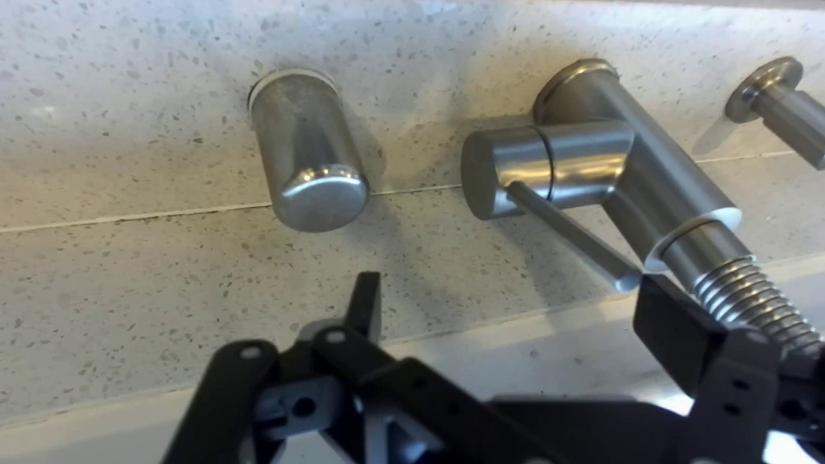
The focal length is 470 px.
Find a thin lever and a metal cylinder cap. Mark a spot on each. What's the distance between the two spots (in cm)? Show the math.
Thin lever: pixel (571, 235), depth ≈ 18.5 cm
Metal cylinder cap: pixel (310, 151), depth ≈ 19.7 cm
Offset in the image plane ≈ 11.0 cm
Depth offset = 19.7 - 18.5 = 1.2 cm
Distance = √(offset in the image plane² + depth offset²) = √(11.0² + 1.2²) = 11.1 cm
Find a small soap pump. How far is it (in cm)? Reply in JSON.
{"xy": [776, 106], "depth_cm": 32.8}
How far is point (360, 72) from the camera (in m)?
0.234
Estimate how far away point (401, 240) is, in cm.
28.4
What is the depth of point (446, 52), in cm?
24.0
